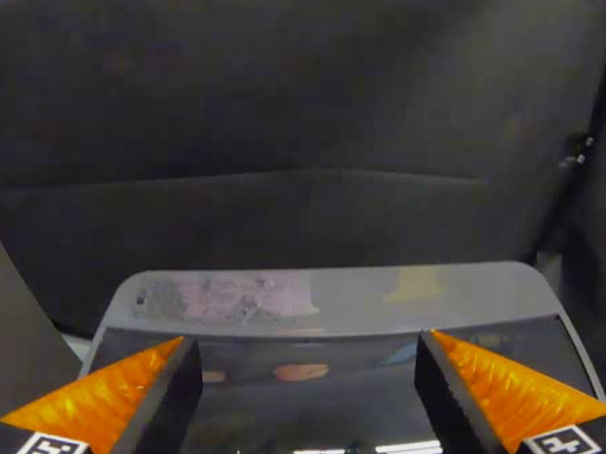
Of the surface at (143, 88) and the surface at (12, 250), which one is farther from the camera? surface at (12, 250)
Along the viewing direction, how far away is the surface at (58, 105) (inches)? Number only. 23.3
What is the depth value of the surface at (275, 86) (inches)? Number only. 24.1
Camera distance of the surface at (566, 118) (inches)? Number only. 26.8
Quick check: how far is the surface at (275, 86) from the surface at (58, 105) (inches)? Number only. 13.5
